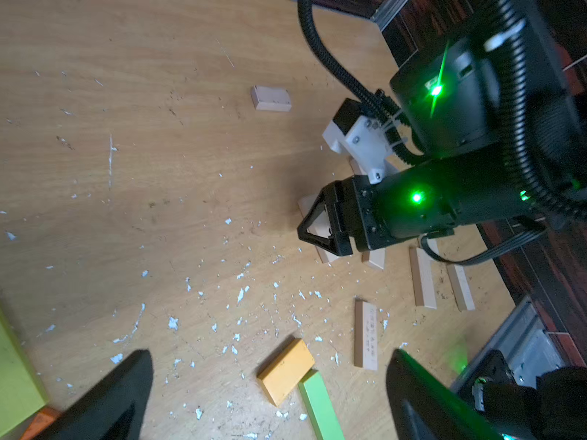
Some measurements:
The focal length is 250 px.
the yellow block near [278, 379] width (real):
3.2 cm
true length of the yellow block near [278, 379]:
6.1 cm
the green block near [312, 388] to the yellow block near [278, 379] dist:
4.4 cm
